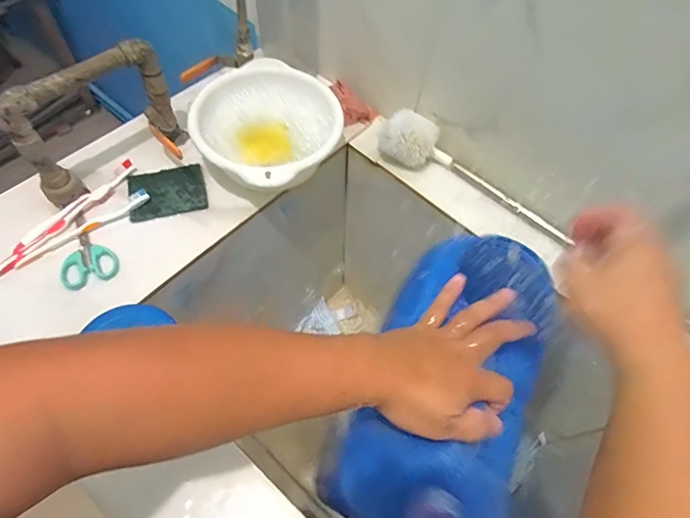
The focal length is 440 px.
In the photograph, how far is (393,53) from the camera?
64.5cm

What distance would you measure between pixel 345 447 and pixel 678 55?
0.63 m

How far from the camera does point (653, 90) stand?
592 millimetres

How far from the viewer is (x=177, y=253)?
57.0cm

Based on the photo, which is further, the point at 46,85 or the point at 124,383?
the point at 46,85

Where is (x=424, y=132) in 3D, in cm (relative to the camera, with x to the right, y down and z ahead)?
(11.3, -18.1, 63.0)

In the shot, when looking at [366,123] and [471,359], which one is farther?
[366,123]

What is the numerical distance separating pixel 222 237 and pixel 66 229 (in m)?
0.20

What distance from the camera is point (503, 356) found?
46.6cm

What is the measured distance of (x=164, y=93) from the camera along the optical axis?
1.955ft

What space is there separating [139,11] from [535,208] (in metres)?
1.07

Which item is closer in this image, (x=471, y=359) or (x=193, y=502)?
(x=471, y=359)

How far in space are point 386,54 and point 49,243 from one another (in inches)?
20.84

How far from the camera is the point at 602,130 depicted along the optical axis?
623 millimetres

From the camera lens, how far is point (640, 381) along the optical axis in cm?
26.5

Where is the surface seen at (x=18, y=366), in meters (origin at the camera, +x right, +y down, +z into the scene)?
(-0.174, 0.057, 0.235)

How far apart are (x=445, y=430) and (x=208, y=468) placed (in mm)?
249

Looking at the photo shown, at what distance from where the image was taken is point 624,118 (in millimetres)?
611

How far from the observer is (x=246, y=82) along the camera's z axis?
25.39 inches

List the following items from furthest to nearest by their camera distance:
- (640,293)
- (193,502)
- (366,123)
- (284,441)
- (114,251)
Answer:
(284,441) > (366,123) > (114,251) > (193,502) > (640,293)

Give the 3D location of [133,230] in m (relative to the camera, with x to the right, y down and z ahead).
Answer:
(-0.282, -0.037, 0.587)

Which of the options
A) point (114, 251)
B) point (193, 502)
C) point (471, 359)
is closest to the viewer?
point (471, 359)

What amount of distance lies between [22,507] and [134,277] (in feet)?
1.13
